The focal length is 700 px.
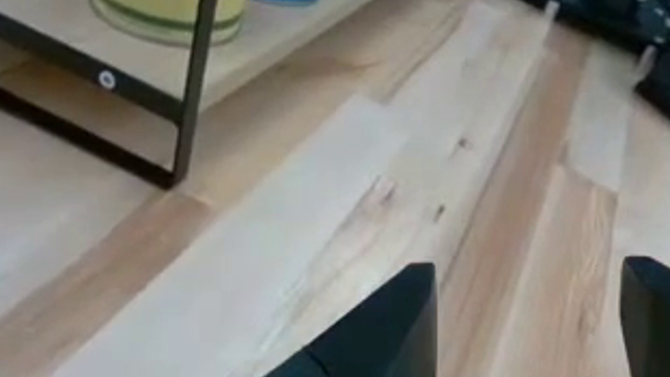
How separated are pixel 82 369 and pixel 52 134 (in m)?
0.128

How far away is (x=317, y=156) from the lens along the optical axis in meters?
0.372

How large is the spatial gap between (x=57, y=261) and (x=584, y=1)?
0.561 meters

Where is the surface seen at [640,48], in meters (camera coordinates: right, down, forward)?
(0.304, -0.140, 0.652)

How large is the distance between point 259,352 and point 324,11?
0.706 ft

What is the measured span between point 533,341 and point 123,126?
8.43 inches

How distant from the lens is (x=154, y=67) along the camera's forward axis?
0.311m

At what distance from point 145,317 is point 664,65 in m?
0.500

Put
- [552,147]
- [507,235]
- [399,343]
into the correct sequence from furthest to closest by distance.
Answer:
[552,147] > [507,235] > [399,343]

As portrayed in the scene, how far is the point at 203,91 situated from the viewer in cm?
30.9

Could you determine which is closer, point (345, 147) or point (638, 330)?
point (638, 330)

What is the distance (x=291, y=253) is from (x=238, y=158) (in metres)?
0.068

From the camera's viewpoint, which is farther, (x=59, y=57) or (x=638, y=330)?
(x=59, y=57)

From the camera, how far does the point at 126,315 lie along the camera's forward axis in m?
0.264

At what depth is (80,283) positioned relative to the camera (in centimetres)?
27.2

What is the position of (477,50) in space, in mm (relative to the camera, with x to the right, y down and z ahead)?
(114, -110, 545)

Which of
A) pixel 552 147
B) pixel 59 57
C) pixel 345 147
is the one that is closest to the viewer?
pixel 59 57

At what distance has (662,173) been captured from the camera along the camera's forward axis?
463 millimetres

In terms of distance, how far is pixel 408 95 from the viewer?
45.3 centimetres

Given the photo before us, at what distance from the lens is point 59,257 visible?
0.278m

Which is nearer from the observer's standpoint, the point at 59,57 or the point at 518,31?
the point at 59,57

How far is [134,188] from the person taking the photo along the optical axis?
0.318 m

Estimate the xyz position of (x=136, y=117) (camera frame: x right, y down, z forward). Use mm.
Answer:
(-93, -35, 357)
